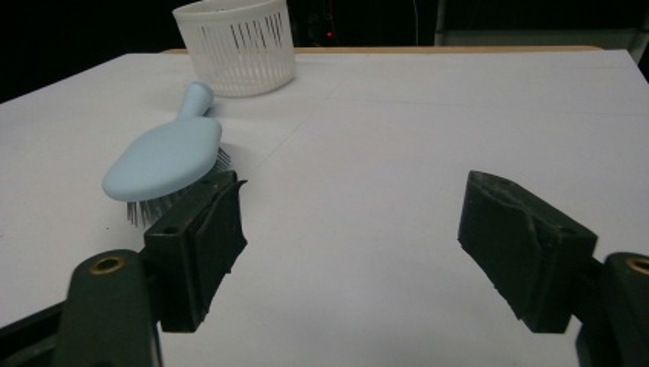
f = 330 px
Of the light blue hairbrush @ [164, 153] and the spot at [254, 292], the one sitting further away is the light blue hairbrush @ [164, 153].
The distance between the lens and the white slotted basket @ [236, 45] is 13.6 inches.
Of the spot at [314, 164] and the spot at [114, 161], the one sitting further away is the spot at [114, 161].
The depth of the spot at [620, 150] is 9.1 inches.
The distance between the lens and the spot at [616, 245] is 6.9 inches.
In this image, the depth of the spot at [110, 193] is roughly 7.7 inches.
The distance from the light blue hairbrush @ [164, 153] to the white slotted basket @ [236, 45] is 7.2 inches.
